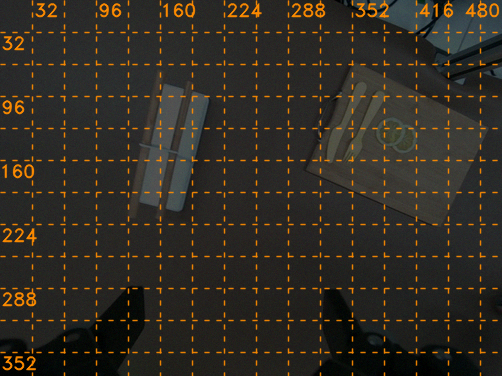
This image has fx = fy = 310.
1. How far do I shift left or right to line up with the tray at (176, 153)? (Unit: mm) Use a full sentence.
The left-right offset of the tray at (176, 153) with respect to the end effector is 121 millimetres to the left.
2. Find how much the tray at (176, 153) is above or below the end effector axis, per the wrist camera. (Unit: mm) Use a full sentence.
In the end effector frame, the vertical misalignment between the approach axis and the tray at (176, 153) is 95 millimetres up.
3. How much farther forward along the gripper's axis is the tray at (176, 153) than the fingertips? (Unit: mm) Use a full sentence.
The forward distance from the fingertips along the approach axis to the tray at (176, 153) is 364 millimetres.
